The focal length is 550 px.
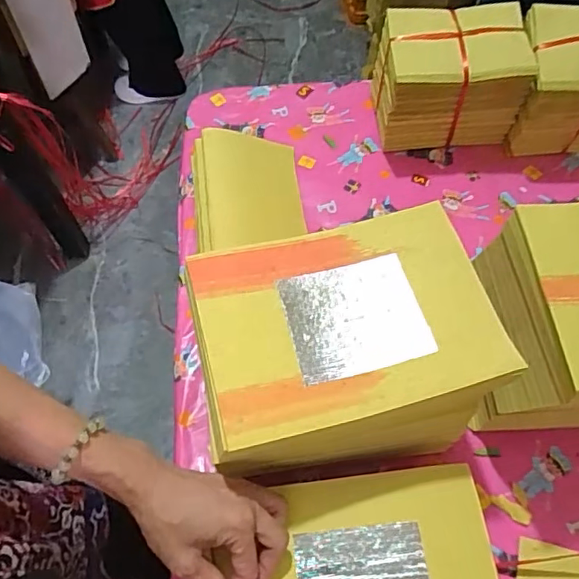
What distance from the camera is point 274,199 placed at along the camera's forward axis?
64.6 cm

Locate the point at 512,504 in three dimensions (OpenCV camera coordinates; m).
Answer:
(0.215, 0.208, 0.534)

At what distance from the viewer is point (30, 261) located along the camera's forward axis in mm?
1513

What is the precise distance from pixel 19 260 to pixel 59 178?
29.2 cm

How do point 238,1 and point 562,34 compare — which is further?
point 238,1

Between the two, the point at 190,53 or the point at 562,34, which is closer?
the point at 562,34

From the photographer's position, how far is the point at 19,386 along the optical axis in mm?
372

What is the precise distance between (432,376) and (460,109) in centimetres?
39.4

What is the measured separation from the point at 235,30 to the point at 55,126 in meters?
0.944

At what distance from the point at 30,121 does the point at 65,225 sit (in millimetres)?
330

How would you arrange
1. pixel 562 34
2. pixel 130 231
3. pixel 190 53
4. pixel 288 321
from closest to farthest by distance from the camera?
pixel 288 321
pixel 562 34
pixel 130 231
pixel 190 53

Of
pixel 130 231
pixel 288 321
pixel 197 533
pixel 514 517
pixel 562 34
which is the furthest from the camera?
pixel 130 231

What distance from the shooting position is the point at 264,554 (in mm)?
428

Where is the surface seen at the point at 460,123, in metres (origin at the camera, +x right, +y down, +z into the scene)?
(0.216, -0.209, 0.692)

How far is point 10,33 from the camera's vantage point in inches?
45.27

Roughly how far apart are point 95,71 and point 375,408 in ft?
5.177

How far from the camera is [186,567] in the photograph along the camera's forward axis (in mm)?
392

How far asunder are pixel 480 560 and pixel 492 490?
10.3cm

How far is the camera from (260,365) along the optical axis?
0.413 m

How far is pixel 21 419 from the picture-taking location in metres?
0.362

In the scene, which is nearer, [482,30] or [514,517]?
[514,517]

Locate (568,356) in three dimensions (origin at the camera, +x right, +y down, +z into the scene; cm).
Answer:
(20.3, 4.9, 40.2)

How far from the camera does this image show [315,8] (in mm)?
1902
